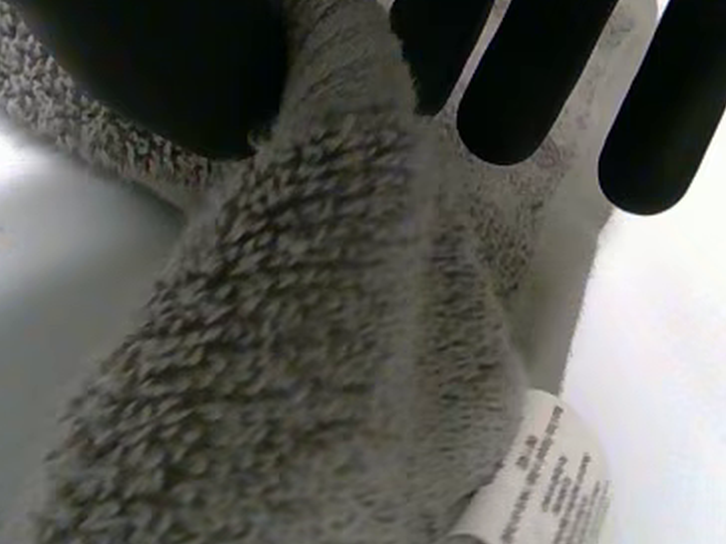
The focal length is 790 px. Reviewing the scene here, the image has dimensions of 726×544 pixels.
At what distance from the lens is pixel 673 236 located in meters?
0.228

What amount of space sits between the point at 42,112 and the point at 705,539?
0.152 m

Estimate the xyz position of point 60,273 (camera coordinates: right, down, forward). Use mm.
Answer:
(-47, 0, 126)

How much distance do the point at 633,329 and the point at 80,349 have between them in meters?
0.129

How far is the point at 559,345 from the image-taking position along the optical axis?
0.576 ft

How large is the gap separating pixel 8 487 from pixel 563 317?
119 mm

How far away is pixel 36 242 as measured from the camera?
12.7 cm

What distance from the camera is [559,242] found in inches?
7.74

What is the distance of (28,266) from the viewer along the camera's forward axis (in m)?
0.124

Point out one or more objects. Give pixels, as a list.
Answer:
- care label (547, 515)

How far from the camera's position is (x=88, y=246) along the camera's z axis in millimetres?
130

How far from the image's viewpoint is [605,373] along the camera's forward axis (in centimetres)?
17.7

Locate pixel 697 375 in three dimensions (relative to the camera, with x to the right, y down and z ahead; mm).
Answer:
(82, 25, 193)

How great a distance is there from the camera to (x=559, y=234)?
198 millimetres

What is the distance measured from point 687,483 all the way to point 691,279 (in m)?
0.068
